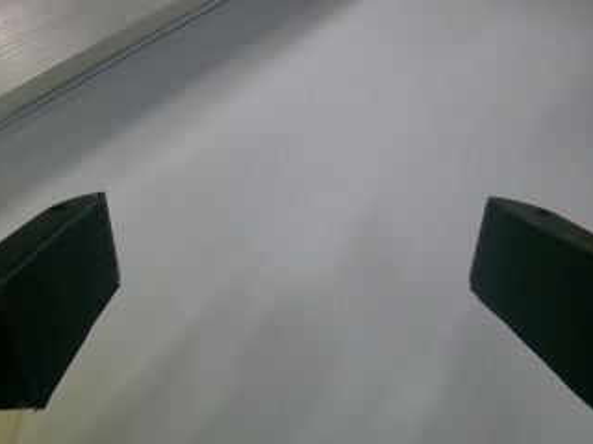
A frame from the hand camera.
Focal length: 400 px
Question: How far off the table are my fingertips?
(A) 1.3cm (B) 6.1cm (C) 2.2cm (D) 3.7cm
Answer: D

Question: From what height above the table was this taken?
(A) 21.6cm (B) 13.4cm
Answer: B

